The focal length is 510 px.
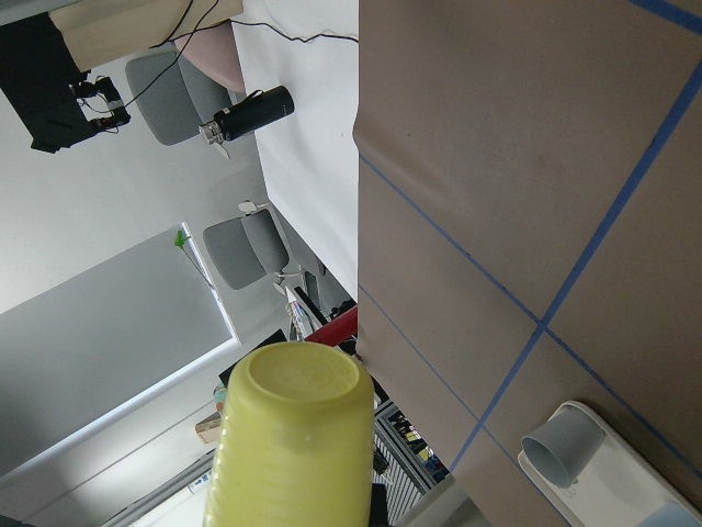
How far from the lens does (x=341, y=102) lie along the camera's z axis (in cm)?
103.3

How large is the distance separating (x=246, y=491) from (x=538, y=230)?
0.47 meters

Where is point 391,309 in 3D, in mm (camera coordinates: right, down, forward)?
(83, 101, 1083)

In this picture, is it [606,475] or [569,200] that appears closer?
[569,200]

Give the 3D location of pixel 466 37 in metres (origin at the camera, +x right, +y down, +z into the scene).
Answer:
(0.117, -0.229, 0.518)

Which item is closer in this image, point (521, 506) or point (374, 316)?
point (521, 506)

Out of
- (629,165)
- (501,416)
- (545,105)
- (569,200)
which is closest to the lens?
(629,165)

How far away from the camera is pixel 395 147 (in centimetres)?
73.7

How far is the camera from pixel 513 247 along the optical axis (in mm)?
624

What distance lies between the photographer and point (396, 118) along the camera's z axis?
0.69m

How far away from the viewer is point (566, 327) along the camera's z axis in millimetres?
619

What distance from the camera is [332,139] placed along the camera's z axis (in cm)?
115.6

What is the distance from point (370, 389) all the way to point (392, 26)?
0.52 metres

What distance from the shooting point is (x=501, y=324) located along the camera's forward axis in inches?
29.09

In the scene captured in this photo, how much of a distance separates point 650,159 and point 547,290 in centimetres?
22.9

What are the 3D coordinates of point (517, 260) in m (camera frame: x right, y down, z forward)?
(0.206, -0.001, 0.634)

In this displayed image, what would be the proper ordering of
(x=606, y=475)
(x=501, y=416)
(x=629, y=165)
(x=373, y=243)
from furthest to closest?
1. (x=373, y=243)
2. (x=501, y=416)
3. (x=606, y=475)
4. (x=629, y=165)

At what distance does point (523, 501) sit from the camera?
998mm

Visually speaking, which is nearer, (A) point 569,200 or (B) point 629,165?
(B) point 629,165

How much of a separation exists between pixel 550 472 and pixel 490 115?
46.8 centimetres

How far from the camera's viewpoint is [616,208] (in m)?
0.47

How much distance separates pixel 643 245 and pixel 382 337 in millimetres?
815

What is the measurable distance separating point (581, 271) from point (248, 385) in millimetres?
458
